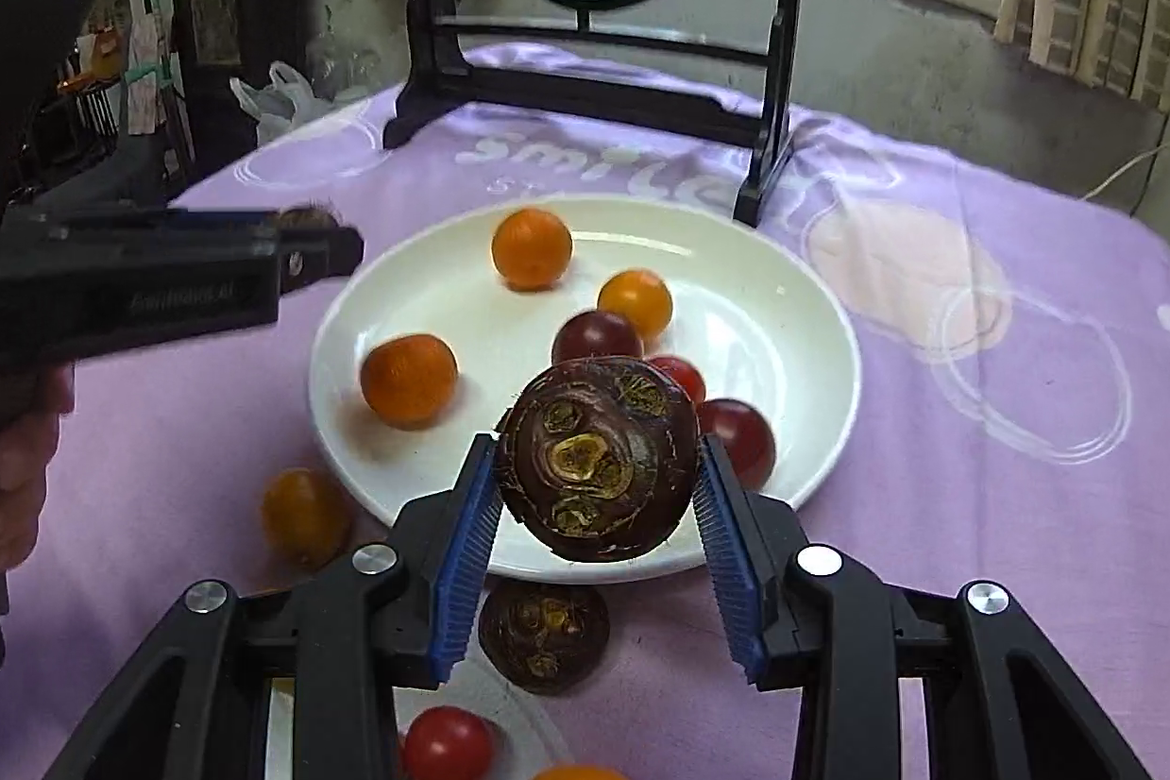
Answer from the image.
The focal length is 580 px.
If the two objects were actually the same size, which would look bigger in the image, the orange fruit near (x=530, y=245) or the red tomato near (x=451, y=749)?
the red tomato
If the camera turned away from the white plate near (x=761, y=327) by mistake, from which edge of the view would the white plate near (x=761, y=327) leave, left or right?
right
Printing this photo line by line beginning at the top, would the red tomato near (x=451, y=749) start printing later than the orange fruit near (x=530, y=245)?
yes
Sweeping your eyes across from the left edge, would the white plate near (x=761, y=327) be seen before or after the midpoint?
after
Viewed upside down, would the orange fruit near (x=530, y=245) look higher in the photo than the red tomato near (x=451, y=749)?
no
